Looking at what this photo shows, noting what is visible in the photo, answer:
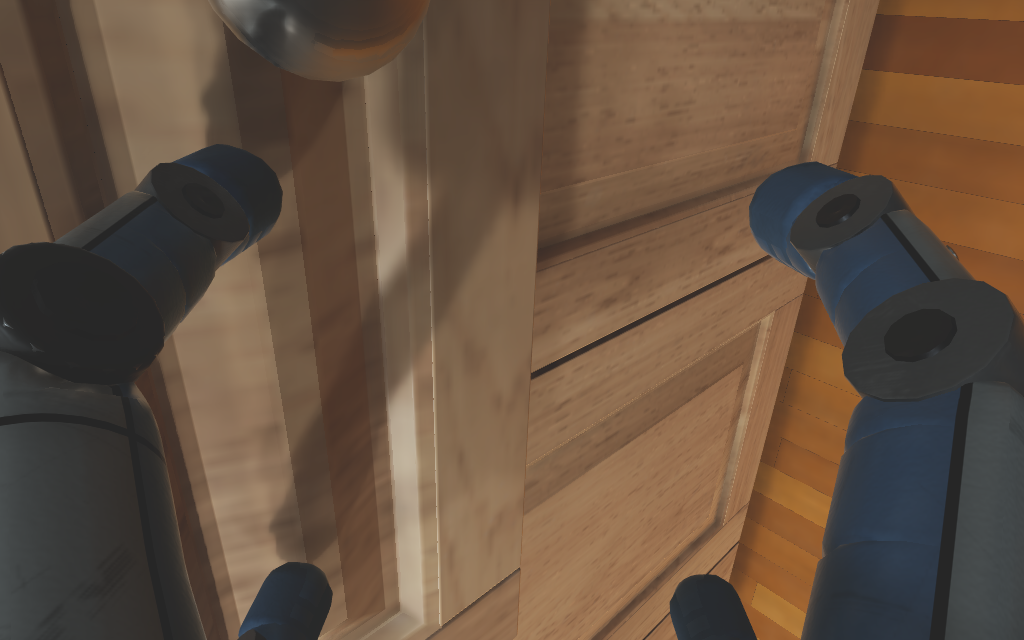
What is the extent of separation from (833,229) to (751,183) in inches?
19.67

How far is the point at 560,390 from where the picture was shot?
43.9cm

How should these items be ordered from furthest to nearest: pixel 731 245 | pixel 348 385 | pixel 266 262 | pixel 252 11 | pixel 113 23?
pixel 731 245 > pixel 348 385 > pixel 266 262 > pixel 113 23 > pixel 252 11

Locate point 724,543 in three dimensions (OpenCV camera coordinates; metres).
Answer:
(0.275, 0.290, 0.841)

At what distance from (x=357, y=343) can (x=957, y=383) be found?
120mm

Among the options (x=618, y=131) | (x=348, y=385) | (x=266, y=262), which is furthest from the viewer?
(x=618, y=131)

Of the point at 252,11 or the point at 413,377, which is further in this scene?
the point at 413,377

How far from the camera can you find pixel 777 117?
20.72 inches

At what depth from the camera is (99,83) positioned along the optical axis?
0.10 meters

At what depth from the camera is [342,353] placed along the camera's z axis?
0.474 feet

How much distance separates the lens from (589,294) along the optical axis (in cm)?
42.3

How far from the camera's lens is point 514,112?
14.9 cm

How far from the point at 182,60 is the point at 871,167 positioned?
0.83m

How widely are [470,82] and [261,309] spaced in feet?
0.21

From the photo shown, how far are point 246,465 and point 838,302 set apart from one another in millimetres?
117

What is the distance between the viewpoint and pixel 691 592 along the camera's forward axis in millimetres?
139

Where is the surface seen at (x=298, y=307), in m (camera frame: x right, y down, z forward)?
(-0.042, -0.002, 0.128)

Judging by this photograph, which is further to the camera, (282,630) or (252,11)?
(282,630)

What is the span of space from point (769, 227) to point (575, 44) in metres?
0.27

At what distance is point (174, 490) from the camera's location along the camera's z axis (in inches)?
5.07

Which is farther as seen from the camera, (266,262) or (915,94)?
(915,94)

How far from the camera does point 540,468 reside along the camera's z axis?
18.49 inches

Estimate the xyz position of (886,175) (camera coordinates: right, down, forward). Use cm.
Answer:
(43.9, -17.0, 76.1)
